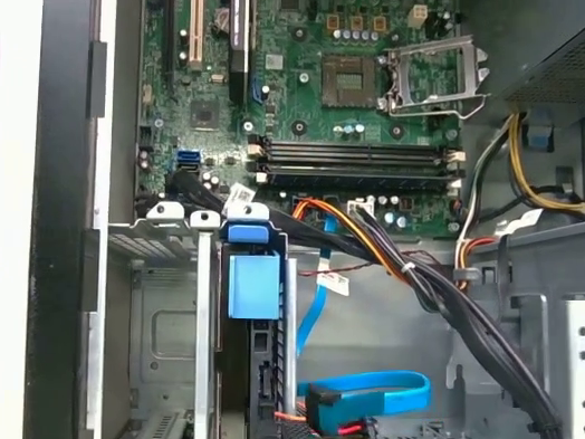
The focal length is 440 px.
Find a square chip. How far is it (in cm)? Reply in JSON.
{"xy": [347, 75], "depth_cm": 33.9}
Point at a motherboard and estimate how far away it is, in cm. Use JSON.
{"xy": [266, 91], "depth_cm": 32.4}
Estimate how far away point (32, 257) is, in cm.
16.3
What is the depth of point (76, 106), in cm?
16.8
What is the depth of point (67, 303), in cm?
16.3
